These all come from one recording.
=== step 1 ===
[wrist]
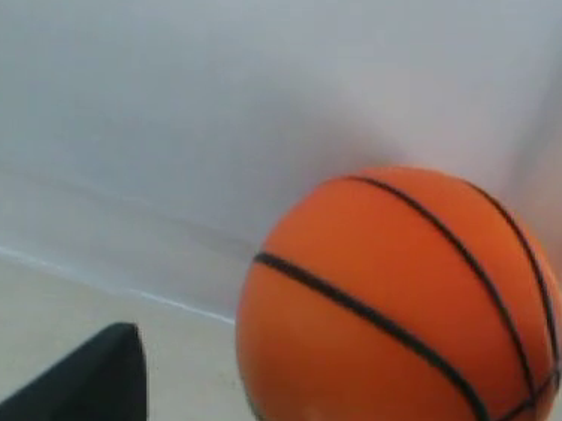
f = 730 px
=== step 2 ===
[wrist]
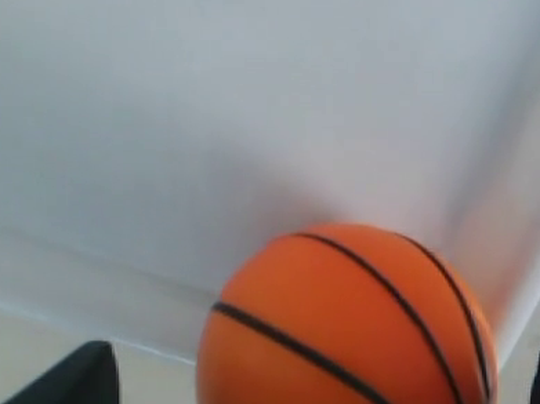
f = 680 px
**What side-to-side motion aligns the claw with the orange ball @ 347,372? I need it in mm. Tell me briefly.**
3 mm to the right, roughly.

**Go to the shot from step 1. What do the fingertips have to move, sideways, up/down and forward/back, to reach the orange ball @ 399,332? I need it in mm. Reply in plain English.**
Roughly 3 mm to the right, 12 mm up and 6 mm back.

